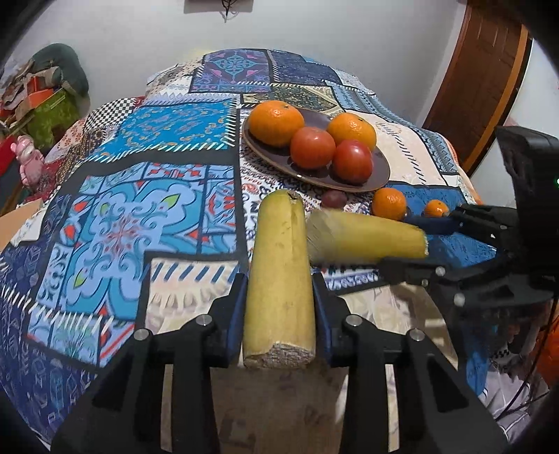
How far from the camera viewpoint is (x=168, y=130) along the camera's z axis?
247 millimetres

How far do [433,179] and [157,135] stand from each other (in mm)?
420

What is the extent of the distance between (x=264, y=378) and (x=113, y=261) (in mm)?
128

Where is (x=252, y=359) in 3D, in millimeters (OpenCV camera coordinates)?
(-12, 55, 75)

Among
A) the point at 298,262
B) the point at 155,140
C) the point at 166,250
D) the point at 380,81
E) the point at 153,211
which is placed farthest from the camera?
the point at 380,81

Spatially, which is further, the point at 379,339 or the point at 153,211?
the point at 153,211

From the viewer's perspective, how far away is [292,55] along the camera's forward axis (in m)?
0.580

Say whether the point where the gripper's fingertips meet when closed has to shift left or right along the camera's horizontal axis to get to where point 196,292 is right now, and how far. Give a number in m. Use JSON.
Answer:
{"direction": "left", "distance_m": 0.050}

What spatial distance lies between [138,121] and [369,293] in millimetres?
486

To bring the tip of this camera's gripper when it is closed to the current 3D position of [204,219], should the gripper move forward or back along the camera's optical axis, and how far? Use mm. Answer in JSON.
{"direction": "forward", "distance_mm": 28}

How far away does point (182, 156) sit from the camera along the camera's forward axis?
0.212 metres

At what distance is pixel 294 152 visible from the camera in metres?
0.204

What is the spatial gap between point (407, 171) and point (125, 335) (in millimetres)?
374

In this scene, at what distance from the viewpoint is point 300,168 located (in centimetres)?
21.9

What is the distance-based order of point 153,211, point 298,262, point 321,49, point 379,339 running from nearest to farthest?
1. point 379,339
2. point 298,262
3. point 153,211
4. point 321,49

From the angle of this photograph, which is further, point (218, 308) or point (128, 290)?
point (128, 290)

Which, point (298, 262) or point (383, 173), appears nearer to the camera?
point (298, 262)

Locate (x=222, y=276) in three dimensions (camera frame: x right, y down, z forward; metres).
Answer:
(-0.036, 0.032, 0.128)

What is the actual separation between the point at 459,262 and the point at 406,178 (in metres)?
0.145

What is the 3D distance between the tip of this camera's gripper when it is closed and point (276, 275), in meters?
0.034

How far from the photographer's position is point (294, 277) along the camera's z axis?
3.89 inches

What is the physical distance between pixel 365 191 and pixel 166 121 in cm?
30.1

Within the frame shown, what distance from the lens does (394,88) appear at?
4.831 ft

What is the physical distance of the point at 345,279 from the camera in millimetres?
139

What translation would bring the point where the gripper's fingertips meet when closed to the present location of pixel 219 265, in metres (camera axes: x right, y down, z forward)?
(-0.039, -0.009, 0.003)

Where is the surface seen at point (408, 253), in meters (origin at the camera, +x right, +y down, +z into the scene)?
(0.100, 0.022, 0.146)

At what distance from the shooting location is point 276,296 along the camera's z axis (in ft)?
0.295
